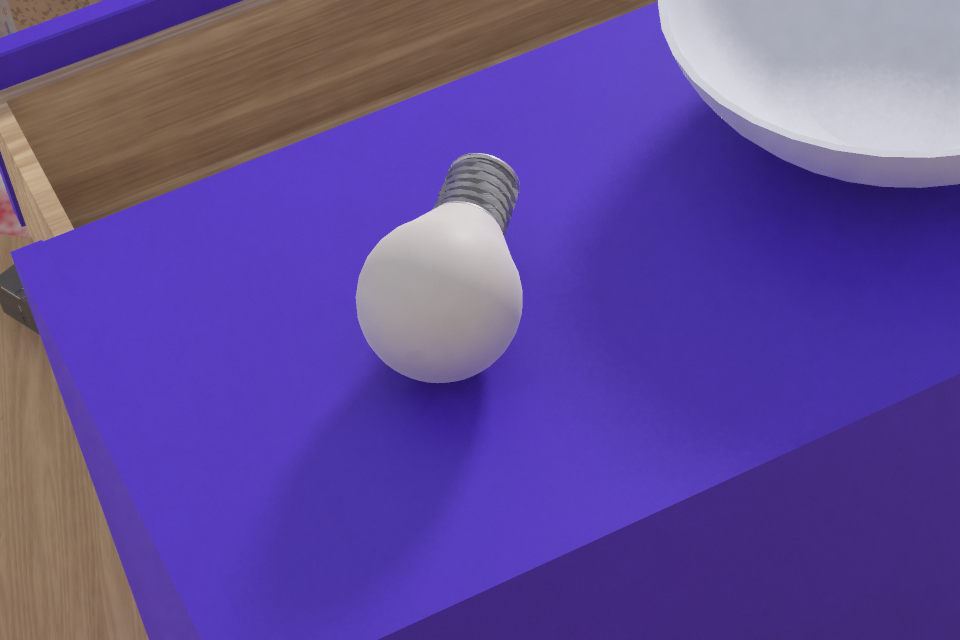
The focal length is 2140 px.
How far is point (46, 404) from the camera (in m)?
1.17
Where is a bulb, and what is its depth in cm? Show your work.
Position in the image: (447, 279)
Edge pixels: (361, 270), (515, 266)
Size in the image = sqrt((515 - 361)^2 + (270 - 266)^2) = 154 px
True size ≈ 4.9 cm
Depth = focal length * true size / size in the image = 2140 * 4.9 / 154 = 68.1 cm
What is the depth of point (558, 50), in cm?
81.2
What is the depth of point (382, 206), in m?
0.76
